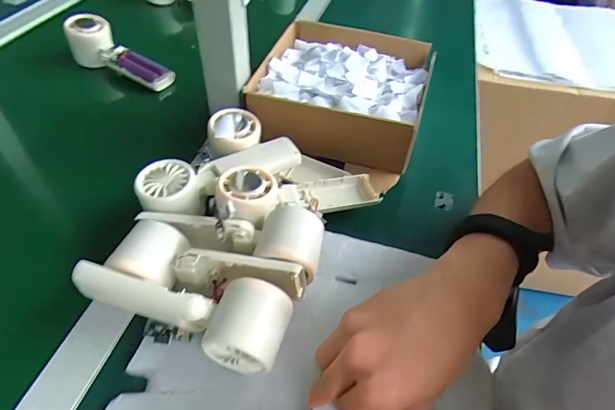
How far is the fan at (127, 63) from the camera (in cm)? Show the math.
Edge pixels: (65, 19), (159, 92)
Physical size ≈ 17.6 cm
Size in the image = √((159 - 65)² + (92 - 19)²) = 119 px
Focal length ≈ 400 px
Distance from the camera = focal length × physical size / size in the image = 400 × 17.6 / 119 = 59.2 cm
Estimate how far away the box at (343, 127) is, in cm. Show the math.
Edge pixels: (251, 76), (422, 113)
Physical size ≈ 23.4 cm
Size in the image = √((422 - 251)² + (113 - 76)²) = 175 px
Distance from the camera = focal length × physical size / size in the image = 400 × 23.4 / 175 = 53.5 cm
